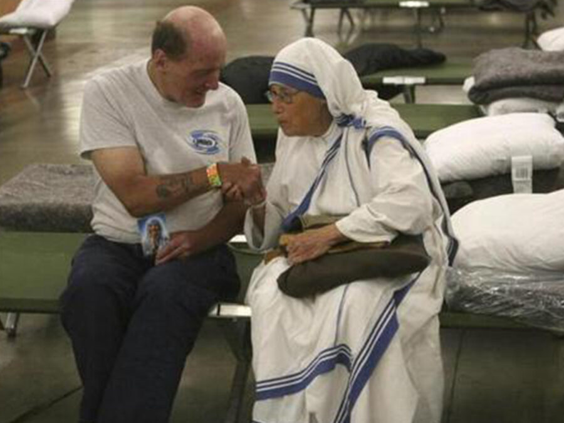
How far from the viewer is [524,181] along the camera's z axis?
13.3 ft

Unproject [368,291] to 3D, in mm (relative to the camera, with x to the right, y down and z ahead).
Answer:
(202, 186, 2890)

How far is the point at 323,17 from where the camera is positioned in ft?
41.0

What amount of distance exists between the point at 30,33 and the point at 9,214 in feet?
16.9

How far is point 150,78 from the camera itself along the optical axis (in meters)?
3.18

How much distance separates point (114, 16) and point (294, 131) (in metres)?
10.3

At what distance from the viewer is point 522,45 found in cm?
1020

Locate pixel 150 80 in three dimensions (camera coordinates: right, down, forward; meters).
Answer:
(-0.34, -0.34, 3.18)

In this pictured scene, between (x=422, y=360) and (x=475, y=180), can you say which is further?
(x=475, y=180)

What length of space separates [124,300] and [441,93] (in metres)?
5.42

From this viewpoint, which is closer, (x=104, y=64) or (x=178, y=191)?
(x=178, y=191)

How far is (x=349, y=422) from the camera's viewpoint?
2.82m

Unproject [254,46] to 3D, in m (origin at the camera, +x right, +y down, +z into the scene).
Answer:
(-0.24, -1.40, 10.44)

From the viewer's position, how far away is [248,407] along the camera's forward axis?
353cm

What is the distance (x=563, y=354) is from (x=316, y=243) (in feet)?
4.20

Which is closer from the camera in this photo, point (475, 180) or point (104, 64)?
point (475, 180)

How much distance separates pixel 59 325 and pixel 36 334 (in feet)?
0.31

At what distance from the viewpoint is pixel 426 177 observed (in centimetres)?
299

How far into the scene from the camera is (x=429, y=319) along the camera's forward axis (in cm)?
295

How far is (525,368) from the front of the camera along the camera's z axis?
12.4 feet

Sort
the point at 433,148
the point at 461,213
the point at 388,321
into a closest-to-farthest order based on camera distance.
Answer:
the point at 388,321, the point at 461,213, the point at 433,148

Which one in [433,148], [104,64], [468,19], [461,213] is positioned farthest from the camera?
[468,19]

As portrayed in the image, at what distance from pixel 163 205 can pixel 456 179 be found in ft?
4.54
